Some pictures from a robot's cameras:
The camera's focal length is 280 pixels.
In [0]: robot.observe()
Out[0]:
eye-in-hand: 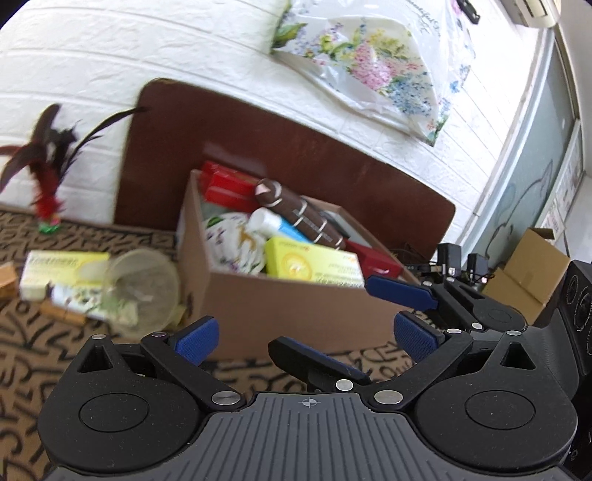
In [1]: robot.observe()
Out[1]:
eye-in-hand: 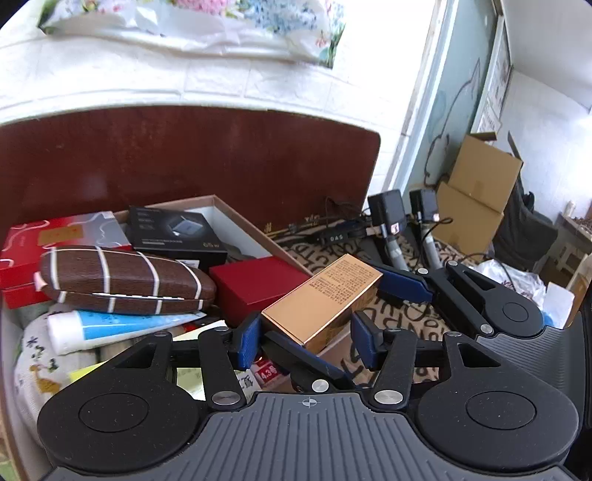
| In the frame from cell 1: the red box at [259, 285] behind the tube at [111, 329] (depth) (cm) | 9 |
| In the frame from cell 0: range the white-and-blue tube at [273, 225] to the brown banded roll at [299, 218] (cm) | 4 |
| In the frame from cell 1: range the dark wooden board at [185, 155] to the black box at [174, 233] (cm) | 12 |
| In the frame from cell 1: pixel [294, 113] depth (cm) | 42 |
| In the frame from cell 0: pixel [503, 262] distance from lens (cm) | 128 |
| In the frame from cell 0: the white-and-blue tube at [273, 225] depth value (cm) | 31 |
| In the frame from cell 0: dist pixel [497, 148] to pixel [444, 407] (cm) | 108 |
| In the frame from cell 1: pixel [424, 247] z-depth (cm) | 59 |
